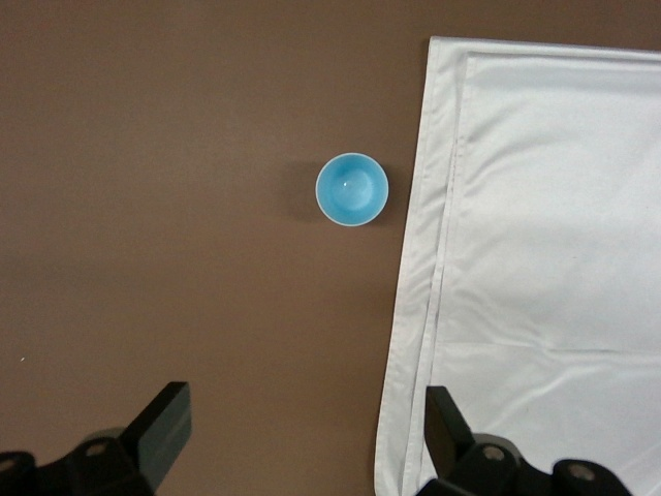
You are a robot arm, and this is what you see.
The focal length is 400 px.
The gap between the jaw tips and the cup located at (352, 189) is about 14.5 in.
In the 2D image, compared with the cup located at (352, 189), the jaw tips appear lower.
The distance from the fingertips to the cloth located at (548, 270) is 17.5 in.
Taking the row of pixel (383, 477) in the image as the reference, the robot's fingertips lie above it.
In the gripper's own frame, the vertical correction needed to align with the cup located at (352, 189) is 4.4 in up.
